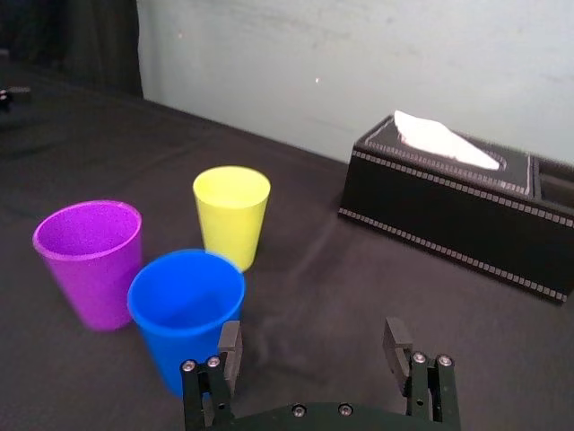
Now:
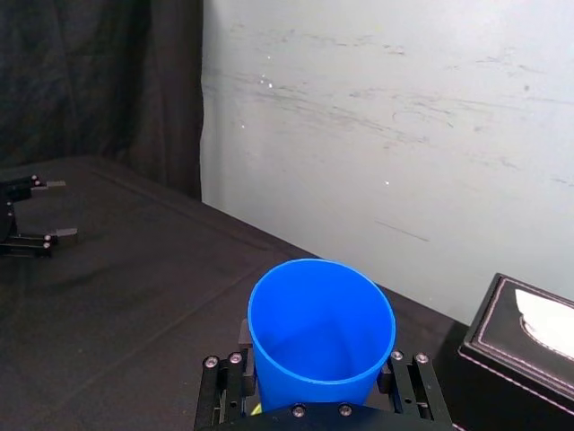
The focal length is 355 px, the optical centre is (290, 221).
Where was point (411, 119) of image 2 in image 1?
[334, 16]
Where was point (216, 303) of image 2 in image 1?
[166, 162]
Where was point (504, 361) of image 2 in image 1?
[382, 151]
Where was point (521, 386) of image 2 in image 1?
[391, 165]
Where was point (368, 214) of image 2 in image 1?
[302, 112]
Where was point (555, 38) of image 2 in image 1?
out of view
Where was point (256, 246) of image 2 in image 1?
[199, 127]
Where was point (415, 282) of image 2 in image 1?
hidden
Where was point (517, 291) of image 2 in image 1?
[396, 112]
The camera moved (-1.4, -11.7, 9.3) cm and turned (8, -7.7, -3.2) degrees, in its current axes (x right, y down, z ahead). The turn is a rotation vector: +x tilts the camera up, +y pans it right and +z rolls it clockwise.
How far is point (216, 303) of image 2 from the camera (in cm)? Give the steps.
Match in image 1: (166, 162)
Lens distortion: small
Corrected for the turn = (166, 162) rotated by (-8, 7.7, 3.2) degrees = (221, 208)
Shift in y = 208 - 303 = -95 px
Pixels from centre = 208 - 221 = -13 px
Depth = (focal length * move down - pixels from centre * move ahead) / shift = (355 * (-11.7) - (-13) * 9.3) / (-95) = (-4153.5 - (-120.9)) / (-95) = -4032.6 / (-95) = 42.4 cm
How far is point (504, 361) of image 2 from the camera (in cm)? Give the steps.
Match in image 1: (382, 151)
Lens distortion: small
Corrected for the turn = (382, 151) rotated by (-8, 7.7, 3.2) degrees = (436, 206)
Shift in y = 206 - 361 = -155 px
Pixels from centre = 206 - 221 = -15 px
Depth = (focal length * move down - pixels from centre * move ahead) / shift = (355 * (-11.7) - (-15) * 9.3) / (-155) = (-4153.5 - (-139.5)) / (-155) = -4014 / (-155) = 25.9 cm
